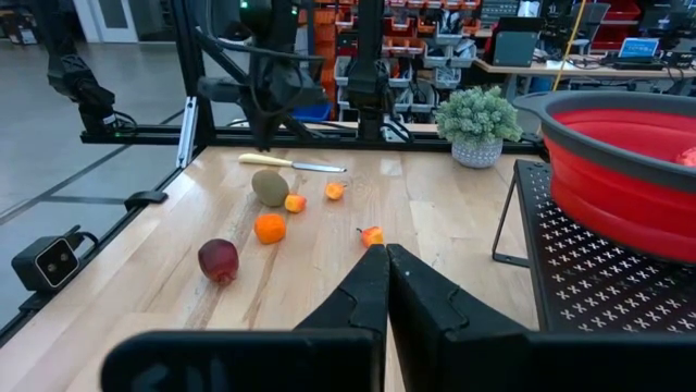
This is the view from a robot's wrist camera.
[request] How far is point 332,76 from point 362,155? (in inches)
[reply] 82.5
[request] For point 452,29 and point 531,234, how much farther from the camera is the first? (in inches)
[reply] 71.9
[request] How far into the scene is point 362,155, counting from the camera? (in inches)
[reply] 29.0
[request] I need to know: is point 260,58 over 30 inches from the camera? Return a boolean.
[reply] false
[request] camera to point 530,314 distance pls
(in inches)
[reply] 14.9
